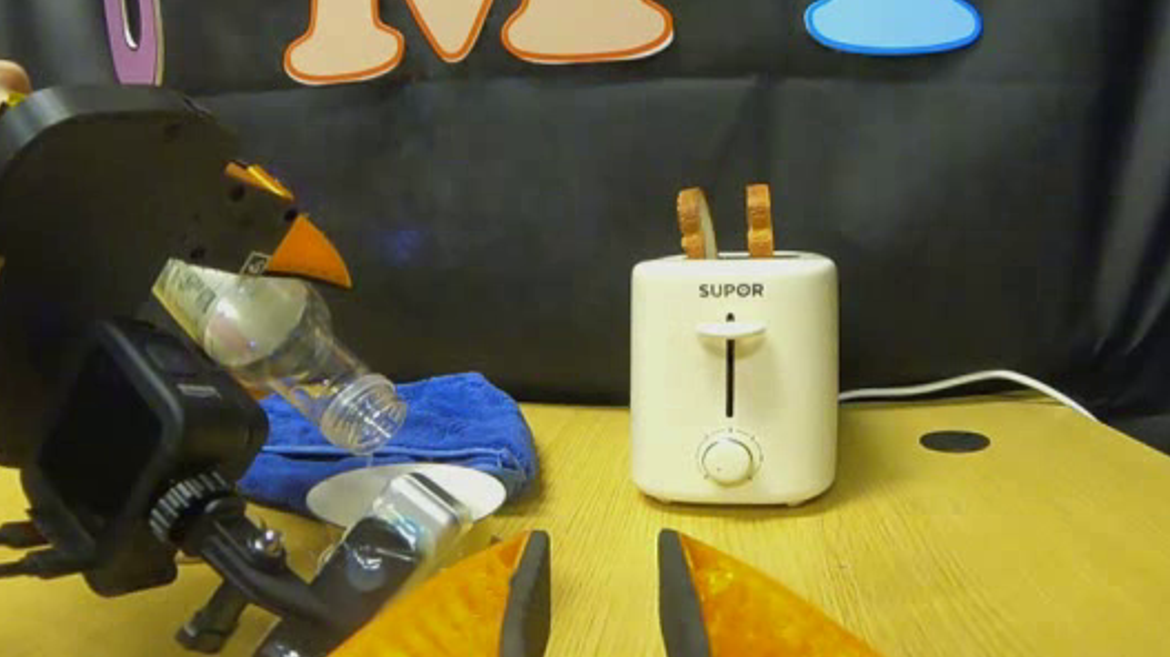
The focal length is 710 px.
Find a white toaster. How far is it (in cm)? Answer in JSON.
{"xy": [733, 316], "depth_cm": 40.1}
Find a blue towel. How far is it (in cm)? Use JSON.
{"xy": [467, 431], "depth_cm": 45.7}
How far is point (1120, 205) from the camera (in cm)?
56.1
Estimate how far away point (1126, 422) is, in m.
0.573
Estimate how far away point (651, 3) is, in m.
0.624
